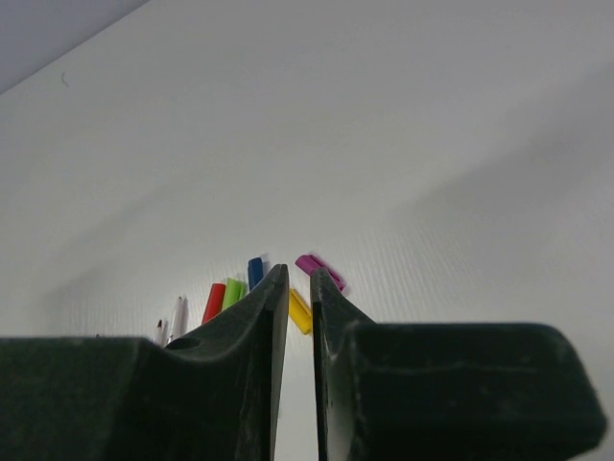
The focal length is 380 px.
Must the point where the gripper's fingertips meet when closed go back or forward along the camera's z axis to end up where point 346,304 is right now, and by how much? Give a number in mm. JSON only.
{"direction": "back", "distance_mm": 48}

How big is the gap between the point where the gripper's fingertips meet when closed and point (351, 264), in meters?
0.143

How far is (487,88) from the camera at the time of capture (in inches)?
11.59

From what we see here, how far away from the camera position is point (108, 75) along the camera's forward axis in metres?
0.496

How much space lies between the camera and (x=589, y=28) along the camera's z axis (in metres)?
0.280

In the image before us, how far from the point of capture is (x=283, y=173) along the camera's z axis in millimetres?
340

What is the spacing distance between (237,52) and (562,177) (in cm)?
34.2

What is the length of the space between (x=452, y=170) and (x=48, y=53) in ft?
1.953

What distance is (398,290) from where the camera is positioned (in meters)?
0.269

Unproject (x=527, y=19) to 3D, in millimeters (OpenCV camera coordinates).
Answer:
(172, -168, 301)

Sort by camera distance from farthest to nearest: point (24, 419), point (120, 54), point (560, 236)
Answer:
1. point (120, 54)
2. point (560, 236)
3. point (24, 419)

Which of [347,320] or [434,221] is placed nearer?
[347,320]

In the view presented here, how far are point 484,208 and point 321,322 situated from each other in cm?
21.6

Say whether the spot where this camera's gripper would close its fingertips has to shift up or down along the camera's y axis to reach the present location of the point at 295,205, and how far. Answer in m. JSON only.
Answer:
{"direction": "up", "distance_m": 0.036}

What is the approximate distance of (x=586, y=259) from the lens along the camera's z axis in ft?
0.766

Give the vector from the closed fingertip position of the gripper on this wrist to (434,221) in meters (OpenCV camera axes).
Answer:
(0.091, -0.021, 0.127)

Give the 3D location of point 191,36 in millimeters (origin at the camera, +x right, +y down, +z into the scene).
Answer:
(-150, -233, 457)

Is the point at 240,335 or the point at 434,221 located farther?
the point at 434,221

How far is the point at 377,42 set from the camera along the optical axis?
34.9 centimetres

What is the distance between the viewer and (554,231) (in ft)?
0.803

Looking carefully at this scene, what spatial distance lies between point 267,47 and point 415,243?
27.0cm

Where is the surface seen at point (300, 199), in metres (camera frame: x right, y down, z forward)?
(-0.012, -0.024, 0.324)

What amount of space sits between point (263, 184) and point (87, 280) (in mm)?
212

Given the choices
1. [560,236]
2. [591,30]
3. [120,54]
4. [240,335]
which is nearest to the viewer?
[240,335]

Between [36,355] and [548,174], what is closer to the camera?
[36,355]

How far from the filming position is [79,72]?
0.524 meters

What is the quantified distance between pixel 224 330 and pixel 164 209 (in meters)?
0.324
